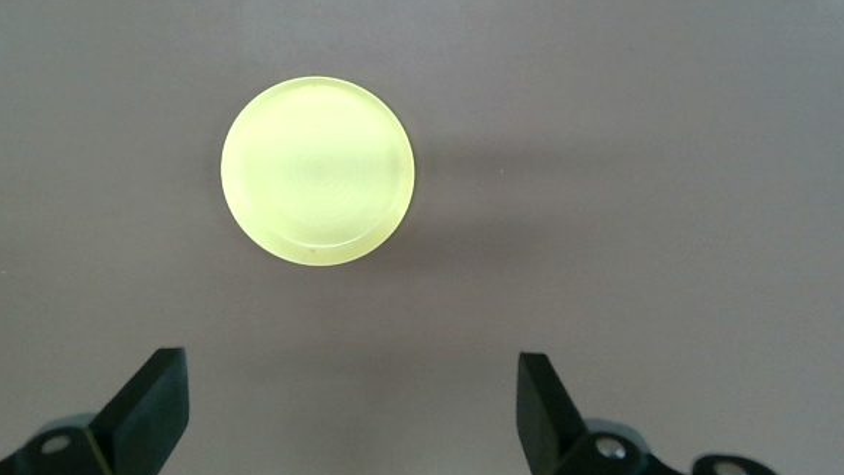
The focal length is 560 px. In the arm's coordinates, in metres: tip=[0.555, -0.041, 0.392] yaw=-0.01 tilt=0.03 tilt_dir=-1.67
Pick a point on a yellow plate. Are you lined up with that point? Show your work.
Yellow plate: at (318, 156)
Spot straight below the gripper: (380, 160)
Error right in the picture ≈ -0.061 m
Error up in the picture ≈ 0.004 m
Picture right, in the arm's axes = (cos(yaw), sin(yaw)) = (cos(-0.01), sin(-0.01)) = (1.000, -0.010)
Picture up, in the arm's axes = (-sin(yaw), cos(yaw)) = (0.010, 1.000)
Move = error right · picture right + error up · picture up = -0.061 · (1.000, -0.010) + 0.004 · (0.010, 1.000) = (-0.061, 0.005) m
New position = tip + move = (0.555, -0.041) + (-0.061, 0.005) = (0.494, -0.036) m
Distance to move = √((-0.061)² + 0.005²) = 0.061 m
Lined up (within 0.02 m)? 0.061 ≥ 0.02, so no
